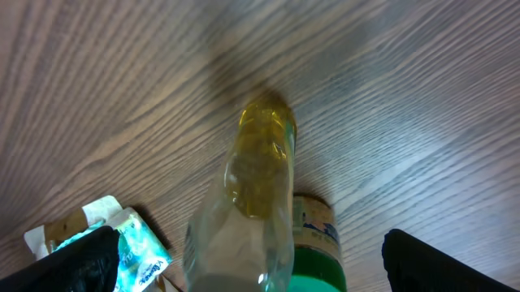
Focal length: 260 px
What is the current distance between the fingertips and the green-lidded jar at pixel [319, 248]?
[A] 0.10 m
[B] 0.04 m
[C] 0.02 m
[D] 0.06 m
[A] 0.10 m
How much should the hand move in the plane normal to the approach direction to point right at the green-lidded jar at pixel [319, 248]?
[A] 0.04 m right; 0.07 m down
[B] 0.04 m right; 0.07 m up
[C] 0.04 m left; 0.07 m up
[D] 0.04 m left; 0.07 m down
[A] 0.04 m right; 0.07 m down
